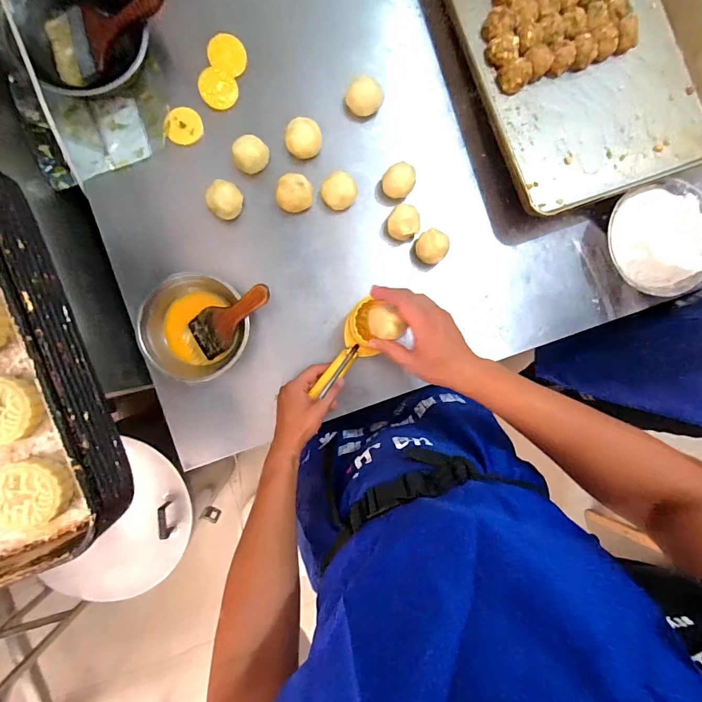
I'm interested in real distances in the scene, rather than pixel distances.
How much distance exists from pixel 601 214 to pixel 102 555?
1198 millimetres

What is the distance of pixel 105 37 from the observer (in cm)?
55.9

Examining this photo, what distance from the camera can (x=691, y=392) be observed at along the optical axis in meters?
0.584

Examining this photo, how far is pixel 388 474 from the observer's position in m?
0.431

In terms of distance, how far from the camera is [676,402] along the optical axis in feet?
1.999

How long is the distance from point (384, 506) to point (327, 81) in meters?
0.674

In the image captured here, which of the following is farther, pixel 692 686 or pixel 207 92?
pixel 207 92

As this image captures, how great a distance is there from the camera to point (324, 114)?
633mm

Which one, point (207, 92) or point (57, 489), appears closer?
point (57, 489)

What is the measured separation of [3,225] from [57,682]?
5.422 ft

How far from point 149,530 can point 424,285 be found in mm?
766

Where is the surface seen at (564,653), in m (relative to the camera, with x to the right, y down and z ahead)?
(0.115, 0.162, 0.201)

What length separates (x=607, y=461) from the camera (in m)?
0.395

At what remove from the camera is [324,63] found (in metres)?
0.640

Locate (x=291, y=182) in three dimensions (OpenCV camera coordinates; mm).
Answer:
(-93, -265, 587)

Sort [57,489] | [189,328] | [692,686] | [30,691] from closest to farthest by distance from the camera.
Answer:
[692,686] < [57,489] < [189,328] < [30,691]

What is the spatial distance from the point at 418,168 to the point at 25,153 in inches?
23.69

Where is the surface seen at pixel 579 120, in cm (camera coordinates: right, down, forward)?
(38.2, -38.6, 62.7)

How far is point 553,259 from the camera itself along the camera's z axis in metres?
0.649

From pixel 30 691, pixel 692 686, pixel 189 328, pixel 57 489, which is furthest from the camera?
pixel 30 691

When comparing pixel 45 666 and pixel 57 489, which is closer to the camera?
pixel 57 489

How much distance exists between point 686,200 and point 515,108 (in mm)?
319

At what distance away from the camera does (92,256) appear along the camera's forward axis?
2.041 feet
